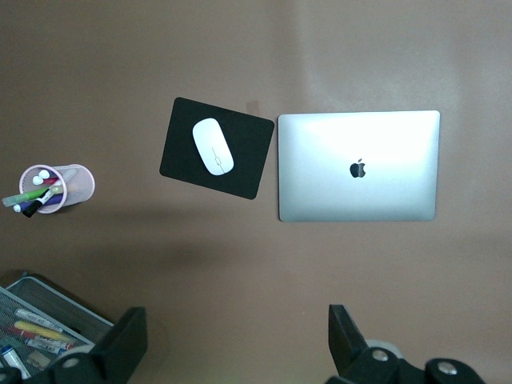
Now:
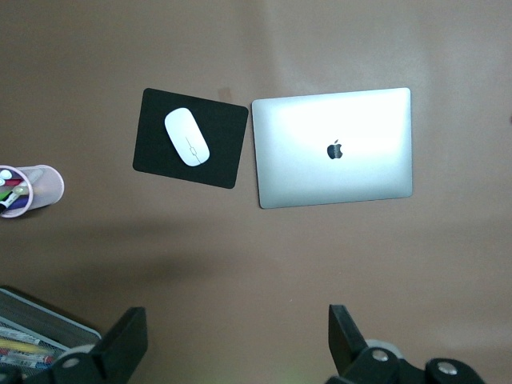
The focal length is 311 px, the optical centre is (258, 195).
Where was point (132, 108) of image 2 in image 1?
[162, 115]
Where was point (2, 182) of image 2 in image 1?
[41, 181]
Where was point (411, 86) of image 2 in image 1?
[441, 109]
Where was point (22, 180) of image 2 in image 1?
[58, 179]
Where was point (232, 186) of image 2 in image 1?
[253, 197]
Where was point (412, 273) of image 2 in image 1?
[428, 297]
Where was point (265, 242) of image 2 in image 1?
[281, 253]
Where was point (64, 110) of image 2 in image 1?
[99, 113]
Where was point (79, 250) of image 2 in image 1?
[104, 246]
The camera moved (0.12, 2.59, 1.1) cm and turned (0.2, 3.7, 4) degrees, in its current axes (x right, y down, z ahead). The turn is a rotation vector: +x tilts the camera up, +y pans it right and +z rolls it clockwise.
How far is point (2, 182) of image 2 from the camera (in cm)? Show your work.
In image 1: (41, 181)
Lens distortion: small
Corrected for the turn = (41, 181) rotated by (-0.2, -3.7, -4) degrees = (9, 198)
Shift in y = 198 − 182 = 16 px
Pixels from centre = 198 − 195 = 3 px
Depth = (focal length × move down − pixels from centre × move ahead) ÷ shift = (311 × 2.59 − 3 × 1.1) ÷ 16 = (805.49 − 3.3) ÷ 16 = 802.19 ÷ 16 = 50.1 cm
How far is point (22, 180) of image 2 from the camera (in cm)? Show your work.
In image 1: (58, 179)
Lens distortion: small
Corrected for the turn = (58, 179) rotated by (-0.2, -3.7, -4) degrees = (28, 195)
Shift in y = 195 − 180 = 15 px
Pixels from centre = 195 − 195 = 0 px
Depth = (focal length × move down − pixels from centre × move ahead) ÷ shift = (311 × 2.59 − 0 × 1.1) ÷ 15 = (805.49 − 0) ÷ 15 = 805.49 ÷ 15 = 53.7 cm
